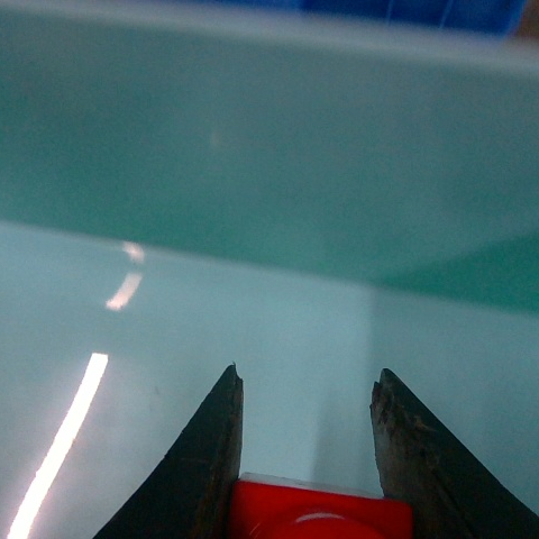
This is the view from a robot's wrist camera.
Estimate the straight-line distance from the gripper tips to the red block near x=321, y=514.
Answer:
3.3 centimetres.
